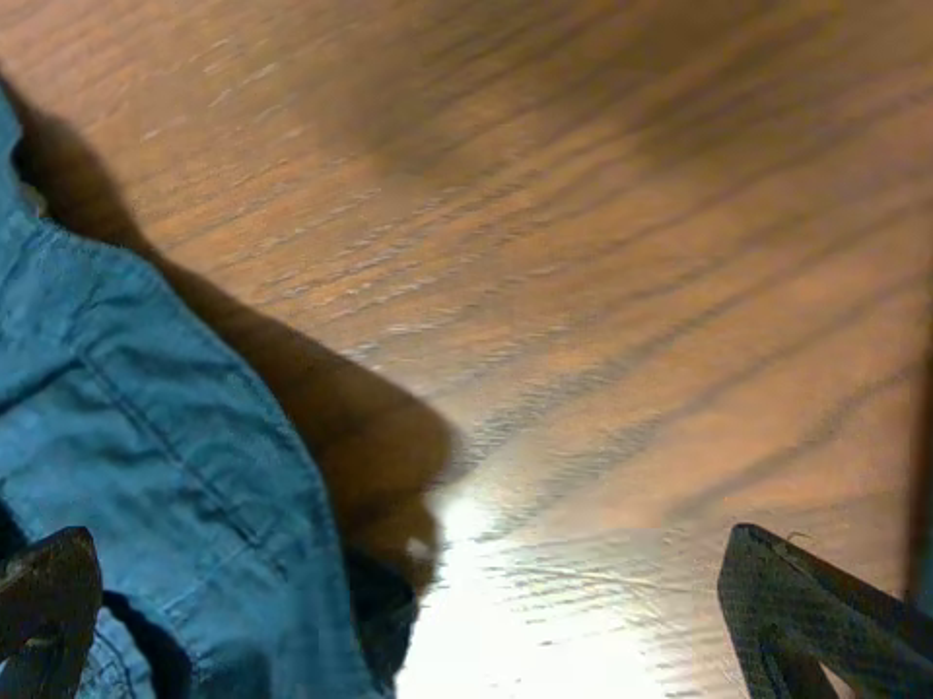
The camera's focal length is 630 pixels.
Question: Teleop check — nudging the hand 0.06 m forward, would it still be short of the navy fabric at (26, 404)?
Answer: Yes.

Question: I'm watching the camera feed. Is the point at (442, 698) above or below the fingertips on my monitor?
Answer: Below.

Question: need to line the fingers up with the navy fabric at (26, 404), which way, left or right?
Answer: Left.

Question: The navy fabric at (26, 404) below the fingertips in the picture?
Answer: No.

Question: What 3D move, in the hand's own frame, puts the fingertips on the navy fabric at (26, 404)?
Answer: Left: 0.120 m, then down: 0.028 m, then forward: 0.099 m.

